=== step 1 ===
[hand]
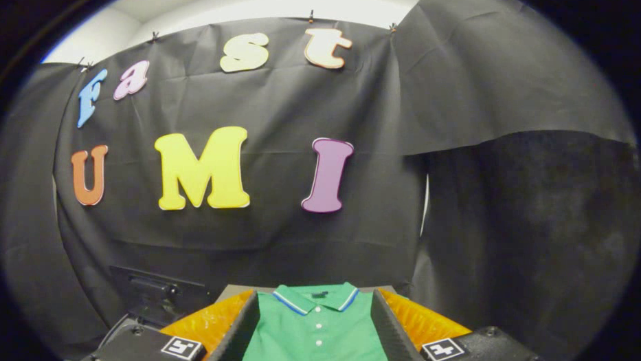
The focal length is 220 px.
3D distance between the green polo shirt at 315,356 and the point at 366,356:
7cm
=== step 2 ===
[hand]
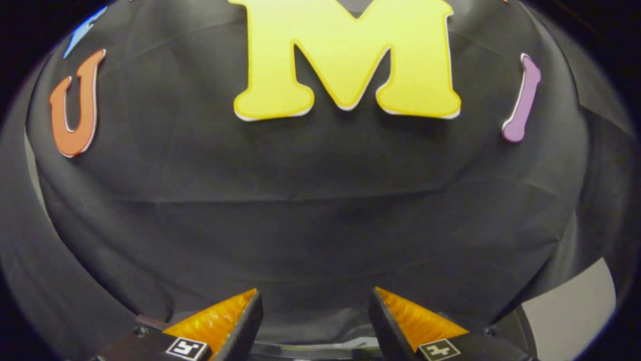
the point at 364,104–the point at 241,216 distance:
34cm
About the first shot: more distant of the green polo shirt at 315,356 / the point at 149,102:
The point at 149,102
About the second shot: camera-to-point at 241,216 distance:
43cm
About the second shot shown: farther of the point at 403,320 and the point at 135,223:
The point at 135,223
